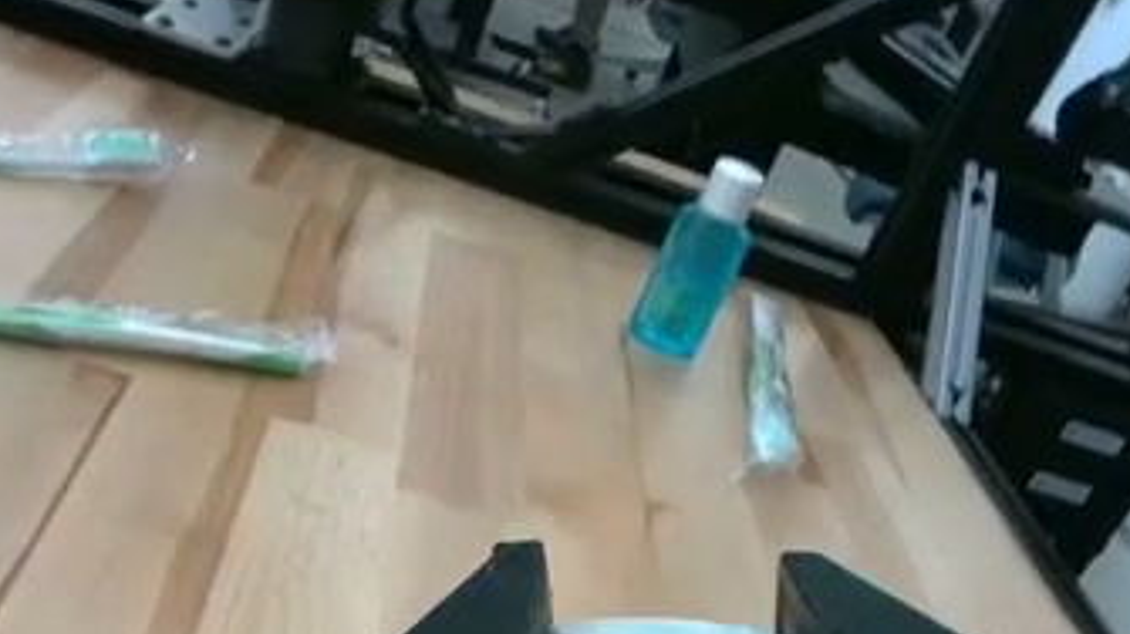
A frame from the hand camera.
Q1. Which way should the camera pan to bring the white cap @ (737, 180) to the middle of the frame: right or left?
Options: right | left
A1. right

Q2. In a left-to-right mirrored copy of this picture, which half holds the white cap @ (737, 180): left or right?
Options: right | left
A2. left

